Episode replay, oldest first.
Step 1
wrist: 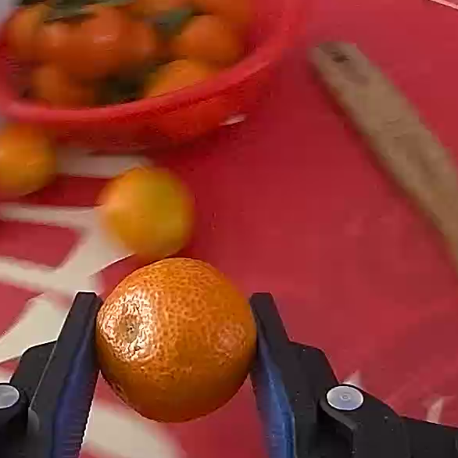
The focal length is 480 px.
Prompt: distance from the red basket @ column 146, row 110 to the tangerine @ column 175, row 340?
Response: 10.9 cm.

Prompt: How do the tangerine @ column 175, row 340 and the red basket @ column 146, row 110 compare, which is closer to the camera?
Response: The tangerine.

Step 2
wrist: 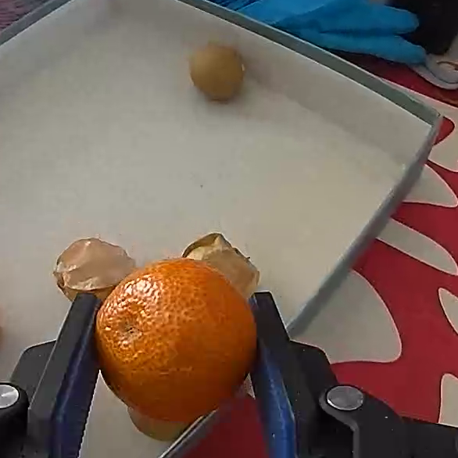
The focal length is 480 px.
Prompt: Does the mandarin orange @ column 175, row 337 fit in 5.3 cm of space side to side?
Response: Yes.

